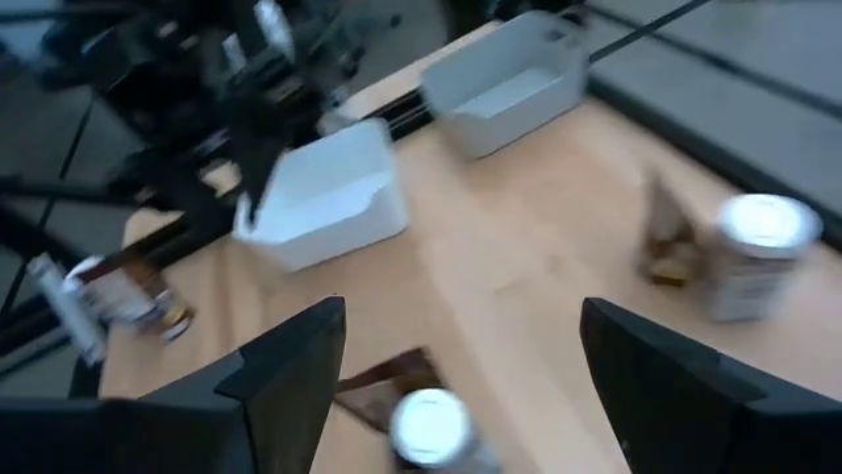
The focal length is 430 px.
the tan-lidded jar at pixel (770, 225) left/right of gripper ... Right
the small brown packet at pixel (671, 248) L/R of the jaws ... Right
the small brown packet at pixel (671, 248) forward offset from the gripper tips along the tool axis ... 22.6cm
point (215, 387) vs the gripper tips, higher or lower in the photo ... Lower
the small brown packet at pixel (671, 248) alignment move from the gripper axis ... Right: 19.2cm, down: 7.2cm
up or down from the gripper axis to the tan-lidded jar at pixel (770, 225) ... Down
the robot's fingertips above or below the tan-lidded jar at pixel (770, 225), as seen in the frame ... Below
